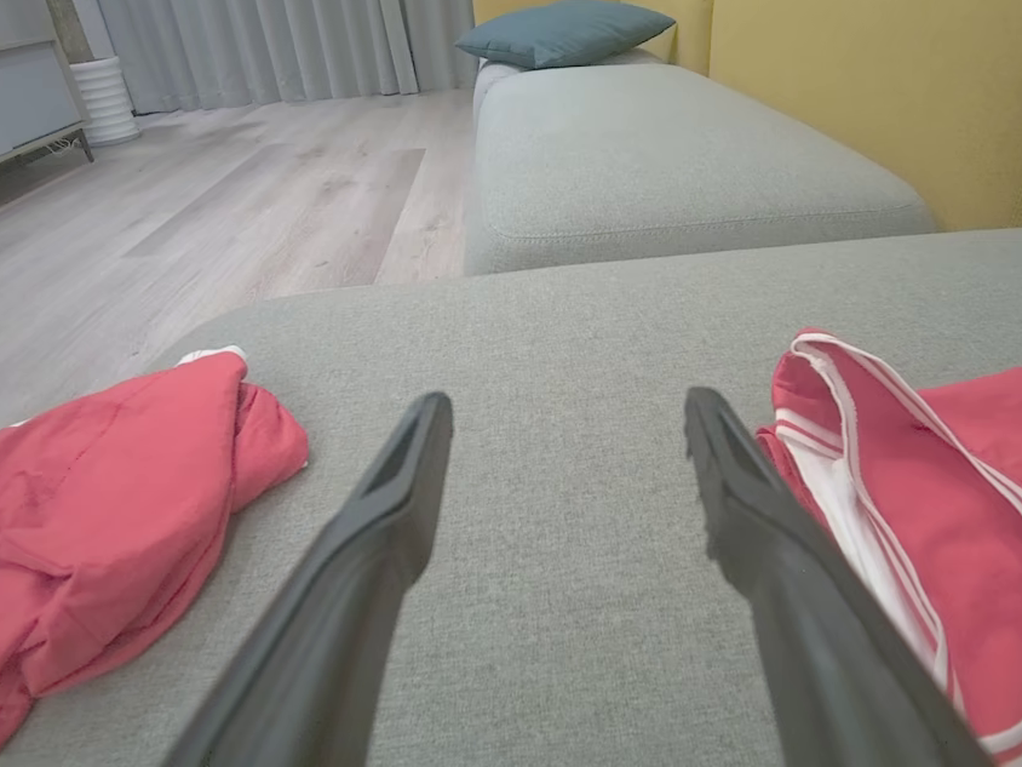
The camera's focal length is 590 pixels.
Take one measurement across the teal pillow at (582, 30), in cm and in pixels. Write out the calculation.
Actual size ≈ 65.4 cm
Edge pixels: (457, 46), (673, 19)
Size in the image = √((673 - 457)² + (46 - 19)²) = 218 px
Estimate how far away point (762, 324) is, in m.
0.377
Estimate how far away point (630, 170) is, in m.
0.738
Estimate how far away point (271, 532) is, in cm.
26.5
